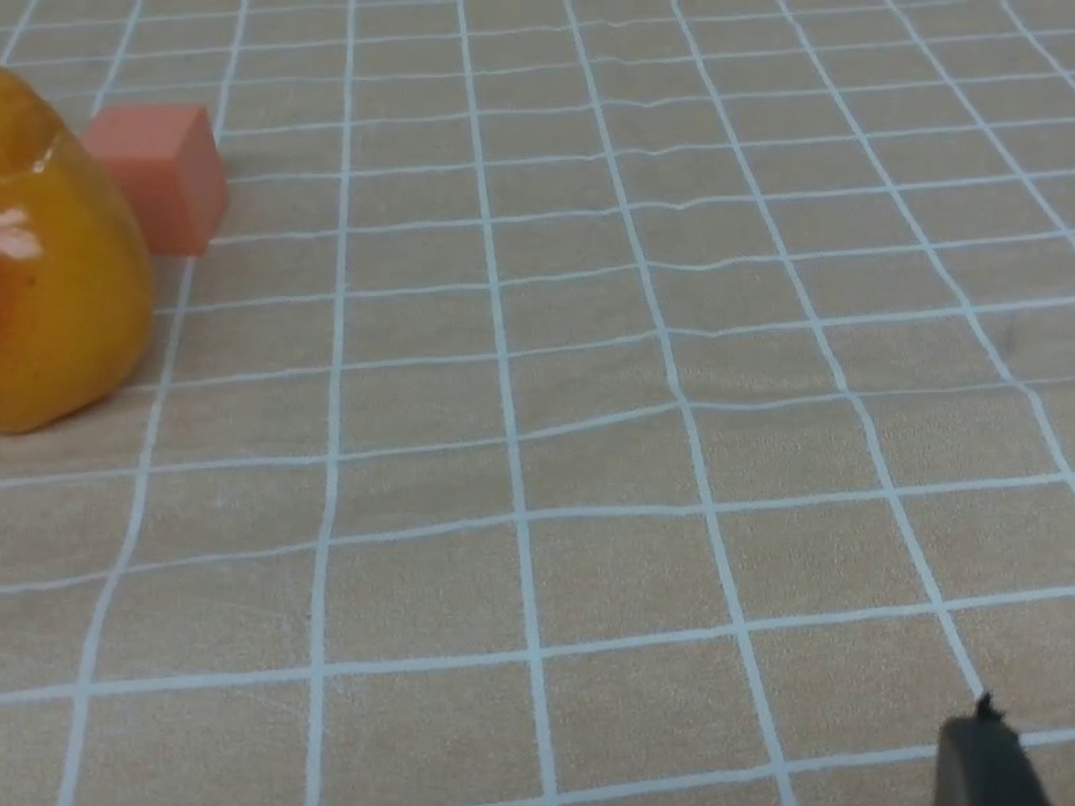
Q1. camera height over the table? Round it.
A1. Around 0.21 m.

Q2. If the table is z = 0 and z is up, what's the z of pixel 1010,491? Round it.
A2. Around 0.00 m.

